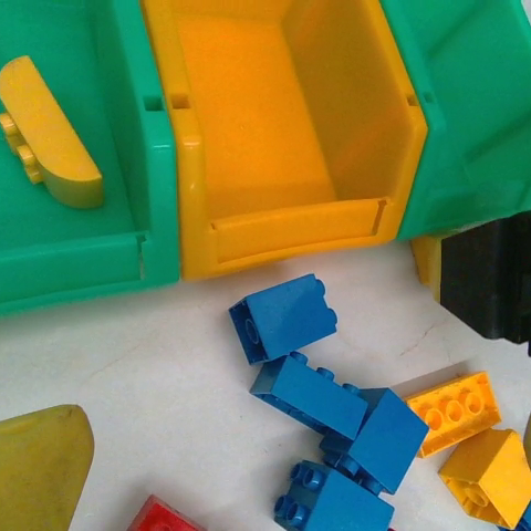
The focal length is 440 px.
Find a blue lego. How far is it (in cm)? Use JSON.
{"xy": [283, 318], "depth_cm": 20.4}
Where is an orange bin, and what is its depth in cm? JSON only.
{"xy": [295, 115], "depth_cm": 27.5}
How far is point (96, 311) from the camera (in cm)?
20.1
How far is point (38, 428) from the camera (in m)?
0.080
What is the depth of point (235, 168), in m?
0.247
